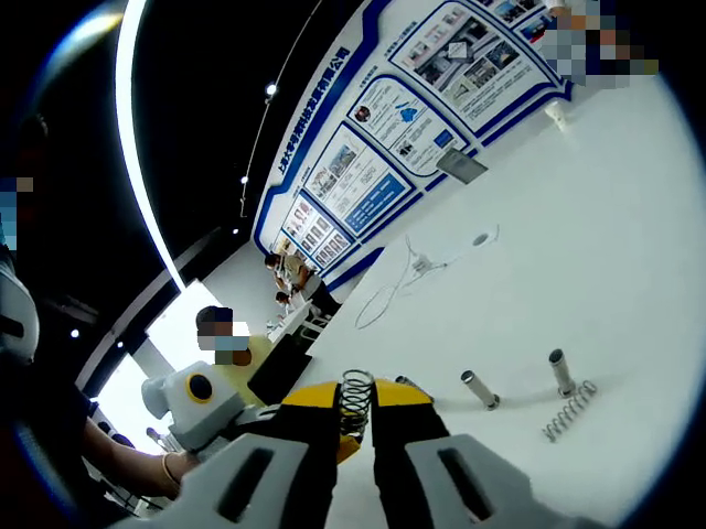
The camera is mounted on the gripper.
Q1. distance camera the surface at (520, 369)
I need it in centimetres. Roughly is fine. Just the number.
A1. 17

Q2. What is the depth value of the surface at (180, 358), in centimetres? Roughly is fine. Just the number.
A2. 313

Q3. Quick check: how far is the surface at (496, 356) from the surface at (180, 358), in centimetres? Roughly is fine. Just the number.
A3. 472

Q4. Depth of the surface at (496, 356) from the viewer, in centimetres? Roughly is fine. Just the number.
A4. 21

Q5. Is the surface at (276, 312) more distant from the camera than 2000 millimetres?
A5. Yes.

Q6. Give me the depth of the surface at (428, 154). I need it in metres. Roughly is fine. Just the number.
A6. 1.93

